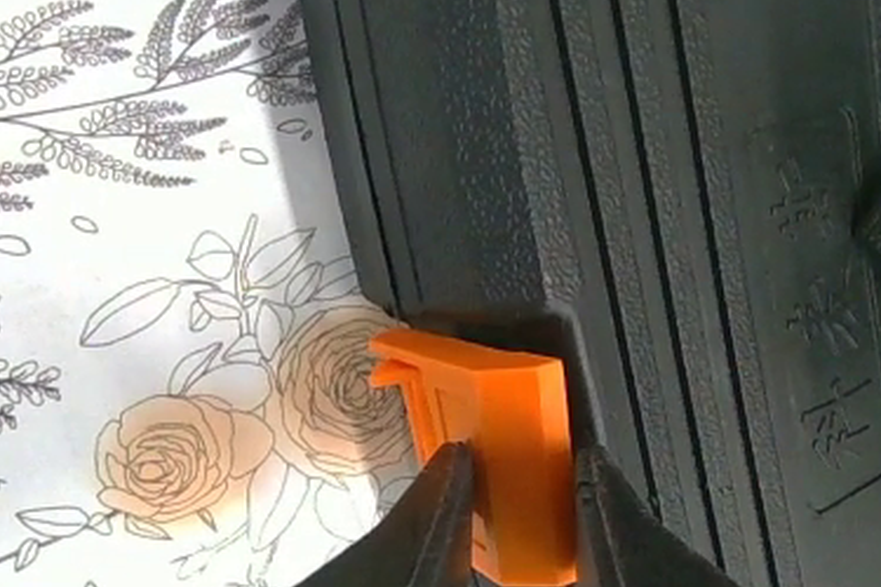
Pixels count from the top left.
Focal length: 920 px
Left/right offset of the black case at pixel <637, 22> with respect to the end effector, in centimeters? Right by 1.9cm.
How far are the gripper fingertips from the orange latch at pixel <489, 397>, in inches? 0.7in.
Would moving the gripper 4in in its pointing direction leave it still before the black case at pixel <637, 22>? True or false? False.
